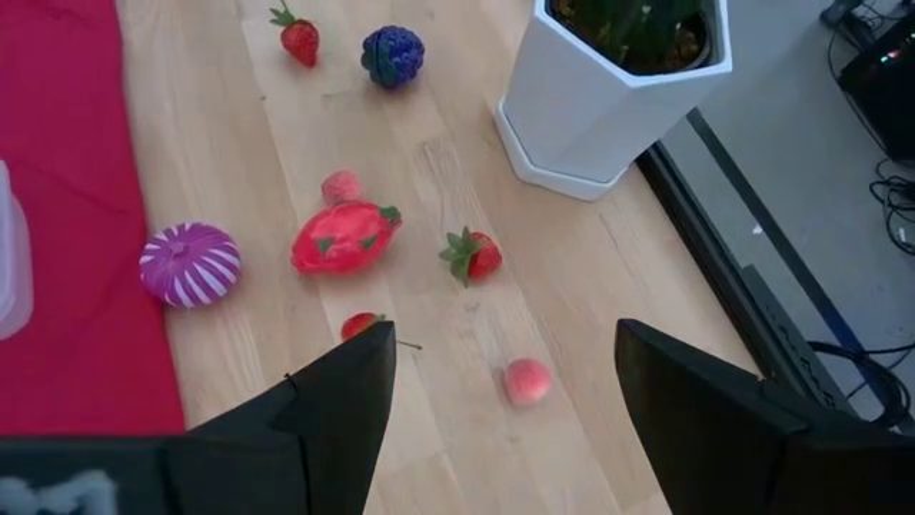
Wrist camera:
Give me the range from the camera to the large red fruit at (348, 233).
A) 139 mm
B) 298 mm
B

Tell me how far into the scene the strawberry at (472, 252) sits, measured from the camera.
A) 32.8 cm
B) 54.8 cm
A

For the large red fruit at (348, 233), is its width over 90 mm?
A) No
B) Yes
A

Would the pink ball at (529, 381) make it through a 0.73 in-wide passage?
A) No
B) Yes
A

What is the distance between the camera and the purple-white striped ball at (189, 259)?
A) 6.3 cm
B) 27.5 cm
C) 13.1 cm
B

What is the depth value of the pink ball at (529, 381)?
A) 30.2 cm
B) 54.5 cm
A

